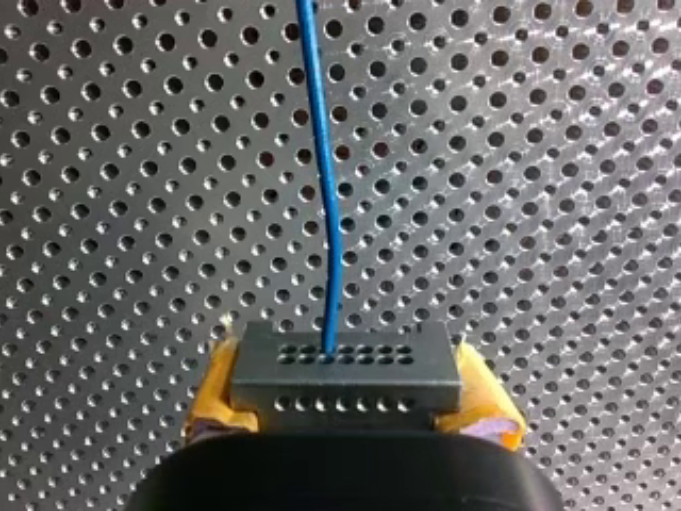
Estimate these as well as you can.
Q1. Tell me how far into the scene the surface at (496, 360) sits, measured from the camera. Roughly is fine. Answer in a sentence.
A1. I'd estimate 393 millimetres.

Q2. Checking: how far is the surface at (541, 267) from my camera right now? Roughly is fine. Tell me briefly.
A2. Estimated at 368 millimetres.

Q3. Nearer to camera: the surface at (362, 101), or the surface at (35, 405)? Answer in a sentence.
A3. It's the surface at (362, 101).

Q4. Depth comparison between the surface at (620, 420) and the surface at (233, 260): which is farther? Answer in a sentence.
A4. My answer is the surface at (620, 420).

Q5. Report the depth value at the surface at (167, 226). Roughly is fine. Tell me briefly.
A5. Roughly 346 millimetres.

